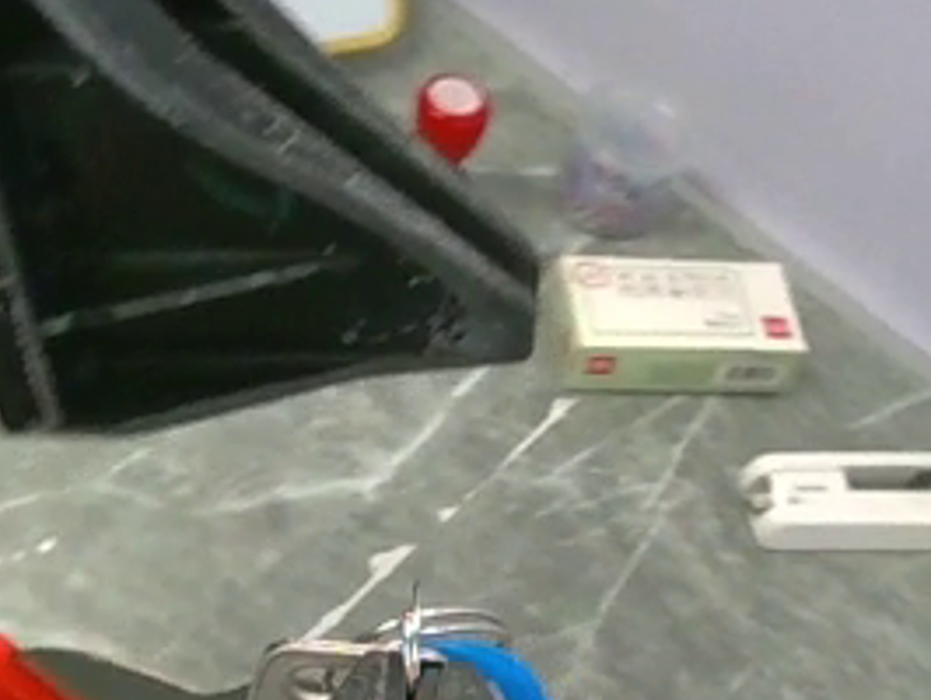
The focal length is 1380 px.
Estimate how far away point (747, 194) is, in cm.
74.3
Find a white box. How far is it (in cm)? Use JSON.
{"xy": [677, 320], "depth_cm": 63.1}
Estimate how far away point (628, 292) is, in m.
0.634
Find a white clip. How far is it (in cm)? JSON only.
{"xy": [859, 502], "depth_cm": 61.1}
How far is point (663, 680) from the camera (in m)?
0.572
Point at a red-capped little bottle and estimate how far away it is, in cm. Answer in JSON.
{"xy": [453, 117], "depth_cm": 61.6}
